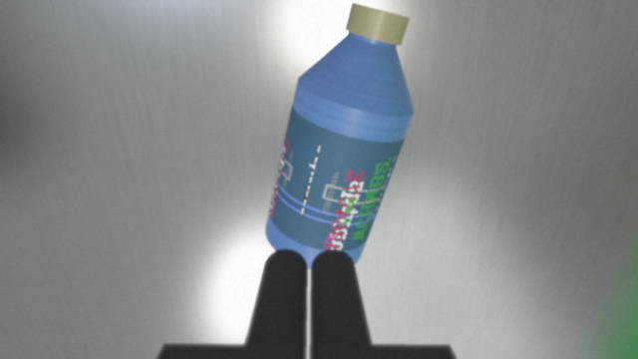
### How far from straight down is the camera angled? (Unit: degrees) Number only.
26

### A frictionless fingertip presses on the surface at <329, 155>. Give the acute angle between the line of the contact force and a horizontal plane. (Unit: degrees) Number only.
75

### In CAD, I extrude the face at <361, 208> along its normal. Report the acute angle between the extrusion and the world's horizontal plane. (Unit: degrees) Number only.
58

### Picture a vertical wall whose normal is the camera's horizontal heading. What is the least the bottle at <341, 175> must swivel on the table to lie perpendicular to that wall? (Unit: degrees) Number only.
11

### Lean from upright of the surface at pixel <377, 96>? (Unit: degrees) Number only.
52

